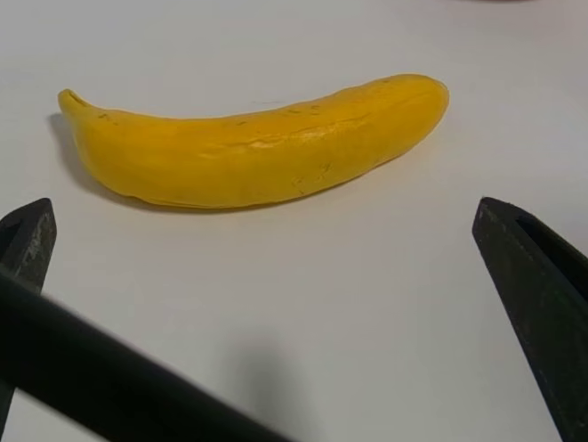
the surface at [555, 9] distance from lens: 42.7 cm
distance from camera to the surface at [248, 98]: 31.5 cm
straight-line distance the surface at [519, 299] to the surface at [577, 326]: 1.7 cm
